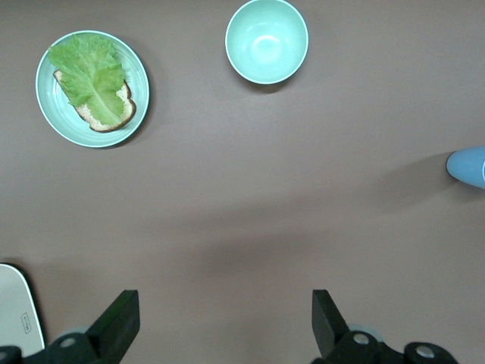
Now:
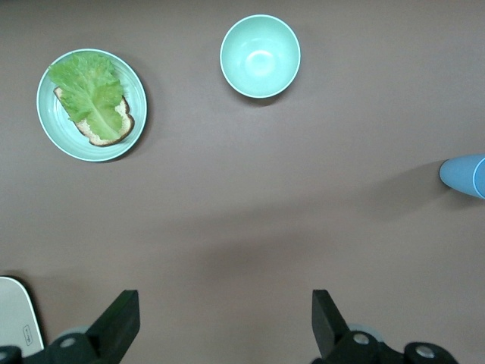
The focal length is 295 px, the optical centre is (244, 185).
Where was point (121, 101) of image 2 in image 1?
[123, 86]
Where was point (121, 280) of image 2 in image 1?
[121, 273]
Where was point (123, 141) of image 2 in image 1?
[125, 127]
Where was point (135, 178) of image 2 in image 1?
[136, 165]
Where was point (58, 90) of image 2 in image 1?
[58, 73]
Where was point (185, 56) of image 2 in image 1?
[189, 40]
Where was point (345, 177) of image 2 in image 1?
[351, 167]
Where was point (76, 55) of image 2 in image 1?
[77, 37]
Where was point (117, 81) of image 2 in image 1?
[118, 65]
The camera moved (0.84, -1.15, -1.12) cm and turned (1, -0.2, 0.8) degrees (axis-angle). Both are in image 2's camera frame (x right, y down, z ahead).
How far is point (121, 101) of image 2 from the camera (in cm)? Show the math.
Same point in image 1: (123, 86)
Lens distortion: small
With the camera's turn undone = (123, 86) rotated by (-1, 0.2, -0.8) degrees = (124, 94)
Disparity in y = 94 - 101 = -7 px, too small to triangulate
Depth ≈ 54.2 cm
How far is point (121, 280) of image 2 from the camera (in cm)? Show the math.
Same point in image 1: (121, 273)
Lens distortion: small
With the camera's turn undone = (121, 273) rotated by (-1, 0.2, -0.8) degrees = (123, 280)
Disparity in x = 123 - 121 = 2 px, too small to triangulate
Depth ≈ 59.7 cm
